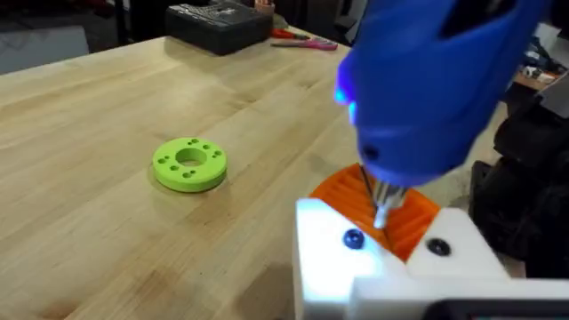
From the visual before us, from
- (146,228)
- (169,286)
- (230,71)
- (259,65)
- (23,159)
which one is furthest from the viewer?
(259,65)

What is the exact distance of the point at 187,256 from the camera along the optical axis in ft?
1.03

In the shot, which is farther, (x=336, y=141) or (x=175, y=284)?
(x=336, y=141)

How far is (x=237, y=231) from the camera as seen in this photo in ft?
1.15

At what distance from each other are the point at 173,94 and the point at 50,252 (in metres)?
0.33

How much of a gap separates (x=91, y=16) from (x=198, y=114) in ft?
10.35

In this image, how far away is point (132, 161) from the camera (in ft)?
1.32

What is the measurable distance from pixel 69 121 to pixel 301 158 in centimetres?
32.5

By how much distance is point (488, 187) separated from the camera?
0.44 metres

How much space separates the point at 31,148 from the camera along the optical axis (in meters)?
0.39

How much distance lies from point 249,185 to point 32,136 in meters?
0.28

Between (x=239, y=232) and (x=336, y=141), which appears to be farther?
(x=336, y=141)

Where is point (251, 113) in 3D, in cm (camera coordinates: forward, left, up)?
(55.1, 5.2, 8.5)

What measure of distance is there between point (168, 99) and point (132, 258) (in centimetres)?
30.9

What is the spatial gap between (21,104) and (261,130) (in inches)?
13.34

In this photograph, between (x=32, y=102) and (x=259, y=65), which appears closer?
(x=32, y=102)

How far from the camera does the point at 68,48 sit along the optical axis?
1.35 m

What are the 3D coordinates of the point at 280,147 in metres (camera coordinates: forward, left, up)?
(0.489, 0.002, 0.024)

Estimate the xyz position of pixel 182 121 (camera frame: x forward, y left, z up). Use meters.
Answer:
(0.493, 0.151, 0.064)

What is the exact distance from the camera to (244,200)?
38.7 cm

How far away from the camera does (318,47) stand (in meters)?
0.89

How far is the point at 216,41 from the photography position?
0.70 metres

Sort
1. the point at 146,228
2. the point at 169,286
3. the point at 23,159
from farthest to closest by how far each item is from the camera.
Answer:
1. the point at 23,159
2. the point at 146,228
3. the point at 169,286
